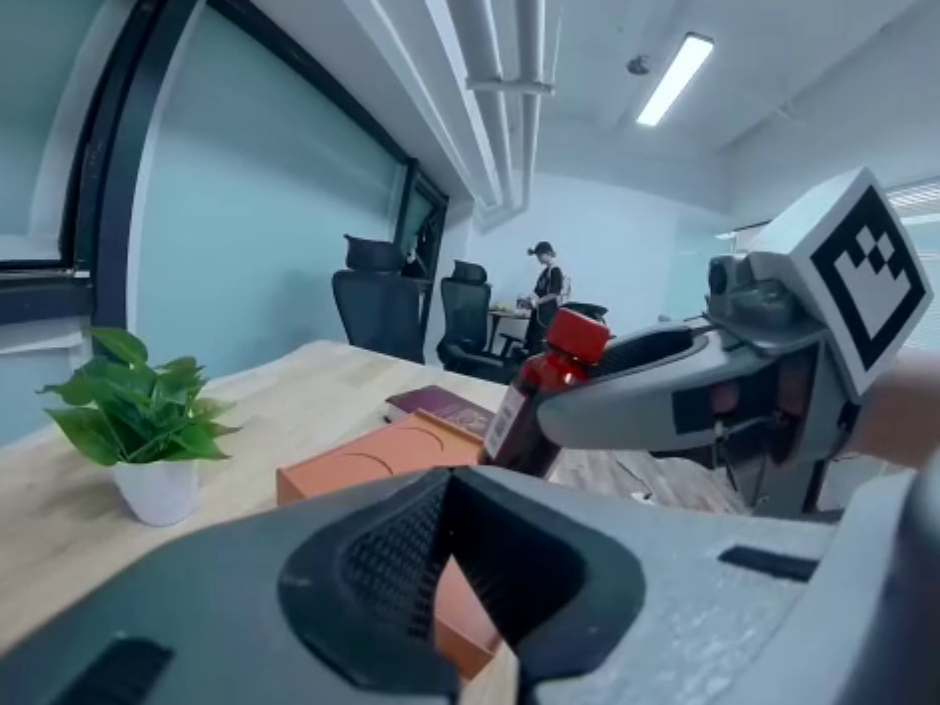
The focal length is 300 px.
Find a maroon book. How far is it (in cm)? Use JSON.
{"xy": [434, 400], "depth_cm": 59.8}
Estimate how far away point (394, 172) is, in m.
1.894
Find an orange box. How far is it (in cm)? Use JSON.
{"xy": [416, 442], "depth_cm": 39.3}
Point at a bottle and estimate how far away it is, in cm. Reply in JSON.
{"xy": [517, 446], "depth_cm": 14.7}
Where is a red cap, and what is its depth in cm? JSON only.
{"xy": [581, 336], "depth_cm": 14.6}
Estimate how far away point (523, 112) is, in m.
1.454
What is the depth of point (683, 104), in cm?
231.6
